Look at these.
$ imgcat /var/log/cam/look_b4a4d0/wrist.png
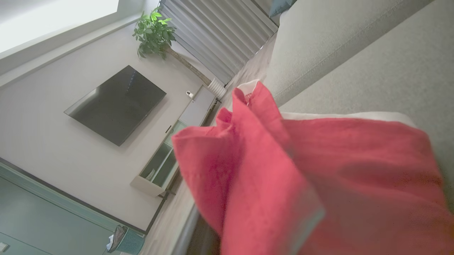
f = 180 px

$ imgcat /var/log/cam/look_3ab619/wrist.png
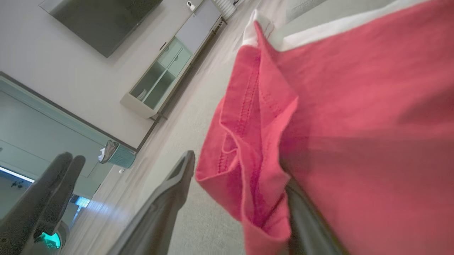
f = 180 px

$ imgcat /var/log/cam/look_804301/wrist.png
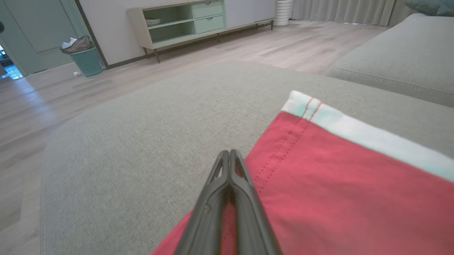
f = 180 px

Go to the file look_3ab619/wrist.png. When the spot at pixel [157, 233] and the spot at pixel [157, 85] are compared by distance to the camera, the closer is the spot at pixel [157, 233].
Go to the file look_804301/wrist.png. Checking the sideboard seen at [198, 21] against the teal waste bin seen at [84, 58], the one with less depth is the teal waste bin.
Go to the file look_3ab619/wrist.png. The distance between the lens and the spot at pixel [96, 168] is 252 centimetres.
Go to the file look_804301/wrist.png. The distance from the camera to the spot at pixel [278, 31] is 264 centimetres.
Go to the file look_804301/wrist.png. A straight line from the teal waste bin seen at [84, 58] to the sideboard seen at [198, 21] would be 122 centimetres long.
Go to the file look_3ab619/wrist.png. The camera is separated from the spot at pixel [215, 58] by 210 centimetres.
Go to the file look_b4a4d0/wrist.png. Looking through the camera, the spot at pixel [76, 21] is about 232 centimetres away.
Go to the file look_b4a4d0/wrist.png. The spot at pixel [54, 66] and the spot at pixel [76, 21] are 73 centimetres apart.
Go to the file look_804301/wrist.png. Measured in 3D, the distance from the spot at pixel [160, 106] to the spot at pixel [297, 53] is 179 centimetres.
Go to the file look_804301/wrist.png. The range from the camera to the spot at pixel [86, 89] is 152 centimetres.
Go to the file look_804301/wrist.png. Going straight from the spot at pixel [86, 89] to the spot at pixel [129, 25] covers 84 centimetres.
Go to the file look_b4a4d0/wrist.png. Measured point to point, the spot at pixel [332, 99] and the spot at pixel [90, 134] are 264 centimetres apart.
